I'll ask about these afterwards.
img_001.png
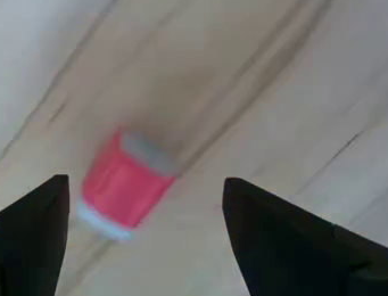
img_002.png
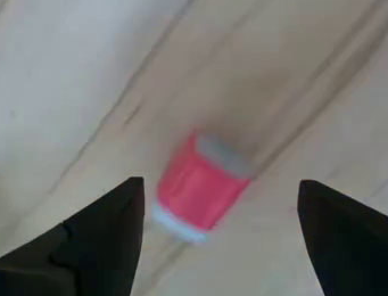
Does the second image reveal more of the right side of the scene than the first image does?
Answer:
no
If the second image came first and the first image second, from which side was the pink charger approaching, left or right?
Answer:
right
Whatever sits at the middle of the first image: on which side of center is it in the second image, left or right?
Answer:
right
